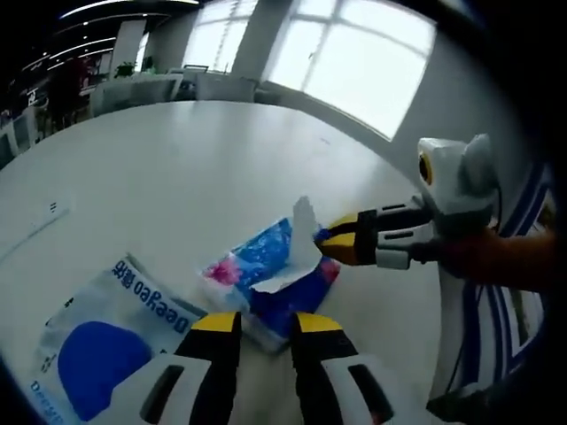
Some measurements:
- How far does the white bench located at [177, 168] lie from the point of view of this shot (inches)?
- It's about 10.5 in away.
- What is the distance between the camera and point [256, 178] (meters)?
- Approximately 0.303 m.
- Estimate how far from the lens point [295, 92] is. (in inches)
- 66.9 in from the camera.
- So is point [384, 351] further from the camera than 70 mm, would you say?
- yes
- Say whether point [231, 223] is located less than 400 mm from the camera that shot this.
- yes
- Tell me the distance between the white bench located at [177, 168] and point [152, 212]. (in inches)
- It's about 4.0 in.
